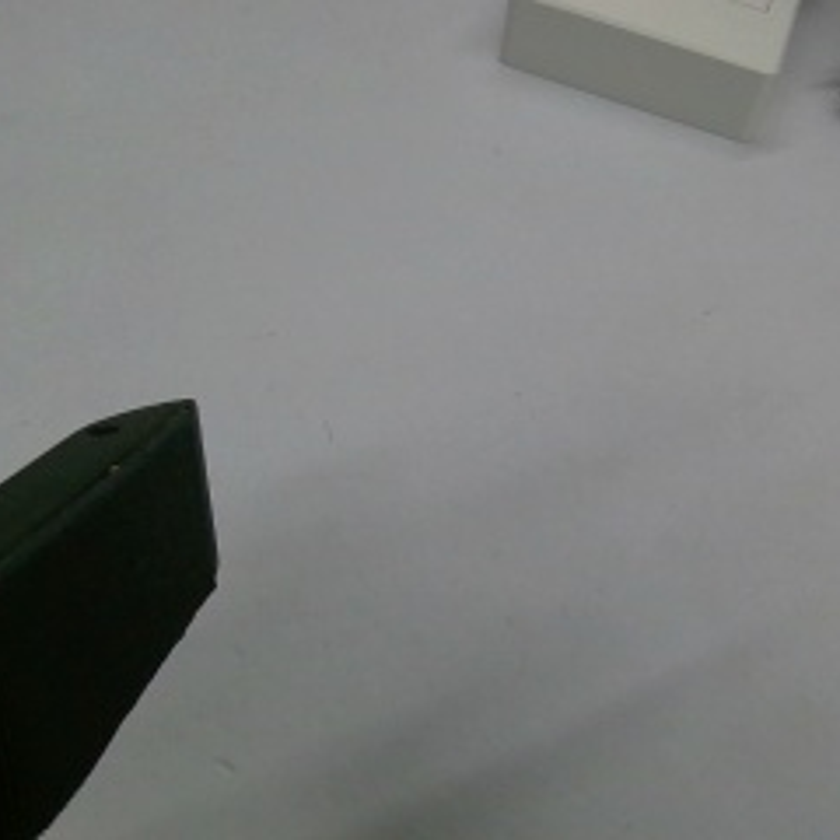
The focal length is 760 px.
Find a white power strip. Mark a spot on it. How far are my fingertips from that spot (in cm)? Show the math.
Where the fingertips would meet: at (596, 434), depth ≈ 11.2 cm
White power strip: at (673, 57), depth ≈ 22.8 cm
Ahead = object depth − fingertip depth = 22.8 − 11.2 = 11.6 cm
Right of the fingertips ≈ 3.4 cm
Down from the fingertips ≈ -11.1 cm
Distance = √(ahead² + right² + down²) = √(11.6² + 3.4² + (-11.1)²) = 16.4 cm
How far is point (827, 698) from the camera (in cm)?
14.1
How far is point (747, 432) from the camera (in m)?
0.174
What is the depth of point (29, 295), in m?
0.168
